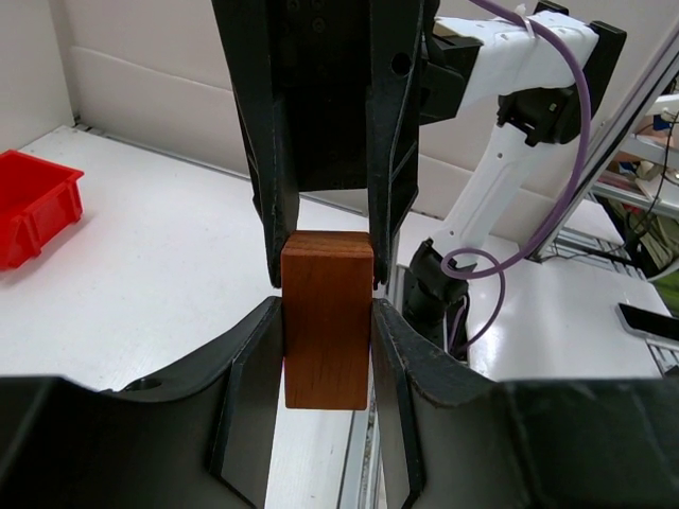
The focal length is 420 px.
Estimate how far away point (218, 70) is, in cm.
79.1
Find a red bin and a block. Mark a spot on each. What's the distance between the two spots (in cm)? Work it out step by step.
Red bin: pixel (40, 204), depth ≈ 56.5 cm
Block: pixel (326, 265), depth ≈ 13.6 cm
Offset in the image plane ≈ 41.8 cm
Depth offset = 56.5 - 13.6 = 42.9 cm
Distance = √(offset in the image plane² + depth offset²) = √(41.8² + 42.9²) = 59.9 cm
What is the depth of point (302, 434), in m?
0.500
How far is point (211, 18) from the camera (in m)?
0.732
